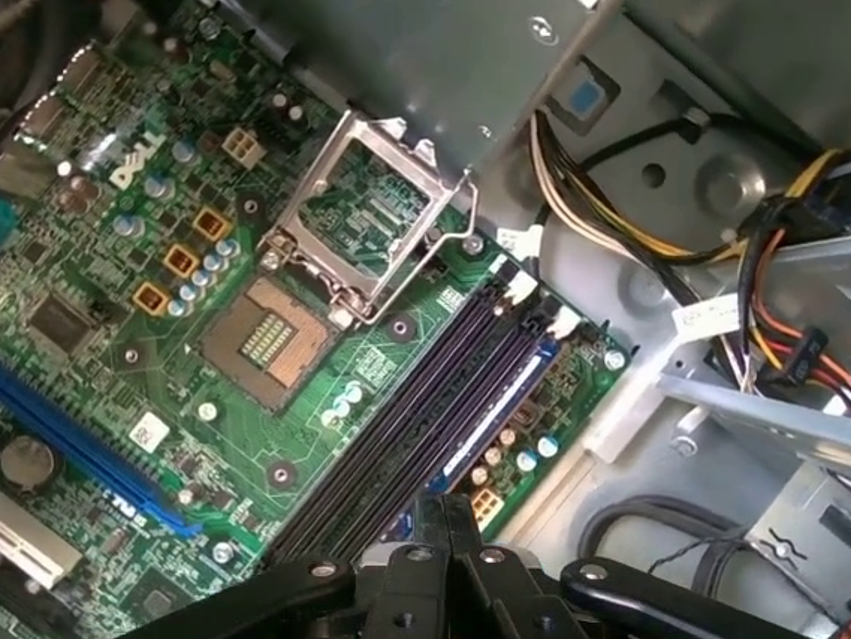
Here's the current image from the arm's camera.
Edge to edge, the bare CPU socket spans 40 mm.
The z-distance from the camera to the bare CPU socket is 232 mm.
